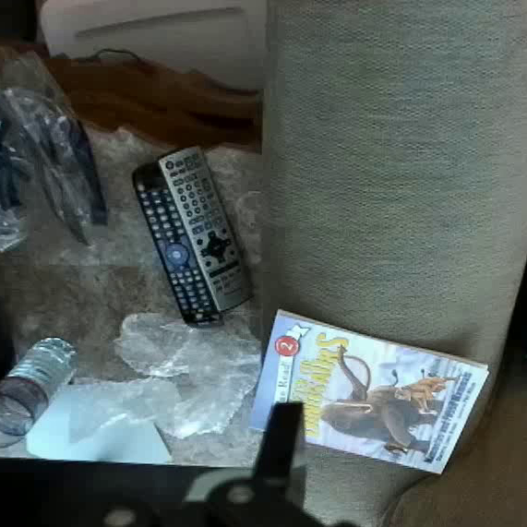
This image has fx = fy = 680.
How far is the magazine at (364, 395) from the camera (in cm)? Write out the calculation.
Real size ≈ 23.6 cm
Endpoints: (262, 368), (465, 422)
Size in pixels = √((465 - 262)² + (422 - 368)²) = 210 px
Distance = focal length × real size / size in pixels = 680 × 23.6 / 210 = 76.4 cm
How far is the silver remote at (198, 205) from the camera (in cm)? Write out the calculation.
Real size ≈ 19.4 cm
Endpoints: (177, 151), (237, 304)
Size in pixels = √((237 - 177)² + (304 - 151)²) = 164 px
Distance = focal length × real size / size in pixels = 680 × 19.4 / 164 = 80.4 cm
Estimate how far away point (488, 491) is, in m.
0.792
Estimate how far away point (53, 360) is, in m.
0.896
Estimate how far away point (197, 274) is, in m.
0.797
